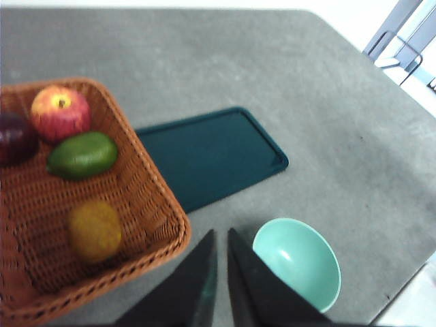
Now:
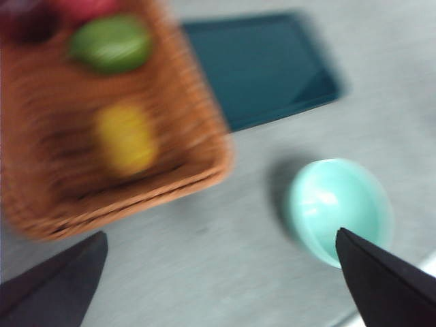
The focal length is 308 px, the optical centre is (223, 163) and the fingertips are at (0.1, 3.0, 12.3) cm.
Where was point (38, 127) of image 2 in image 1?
[18, 234]
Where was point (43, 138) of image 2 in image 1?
[22, 242]
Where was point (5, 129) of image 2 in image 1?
out of view
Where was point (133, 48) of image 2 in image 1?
[101, 155]
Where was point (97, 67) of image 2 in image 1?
[70, 174]
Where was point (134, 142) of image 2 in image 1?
[102, 232]
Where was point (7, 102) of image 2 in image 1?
out of view
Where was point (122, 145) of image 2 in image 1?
[91, 236]
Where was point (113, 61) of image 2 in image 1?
[84, 168]
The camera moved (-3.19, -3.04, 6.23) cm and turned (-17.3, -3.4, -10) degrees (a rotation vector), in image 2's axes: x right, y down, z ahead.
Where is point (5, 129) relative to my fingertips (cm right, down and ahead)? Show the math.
Same point in image 1: out of view, so can't triangulate
Estimated depth ~ 25.1 cm
Right of the camera ~ -17.6 cm
Down from the camera ~ -2.8 cm
From the fingertips = (right, down, depth) - fingertips = (-17.6, -2.8, 25.1) - (0.1, 3.0, 12.3) = (-17.7, -5.8, 12.8) cm
Between the fingers? no
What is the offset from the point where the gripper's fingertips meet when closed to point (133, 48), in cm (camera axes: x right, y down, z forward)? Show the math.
Same point in image 1: (101, 155)
Lens distortion: small
Corrected for the turn = (101, 155) rotated by (17.3, 3.4, 10) degrees = (126, 39)
Parallax in y = 39 - 48 = -9 px, too small to triangulate
Estimated depth ~ 31.2 cm
Right of the camera = (x - centre x) * depth / focal length = (133 - 223) * 31.2 / 308 = -9.1 cm
Down from the camera = (y - centre y) * depth / focal length = (48 - 163) * 31.2 / 308 = -11.6 cm
From the fingertips = (right, down, depth) - fingertips = (-9.1, -11.6, 31.2) - (0.1, 3.0, 12.3) = (-9.2, -14.6, 18.9) cm
Between the fingers? no
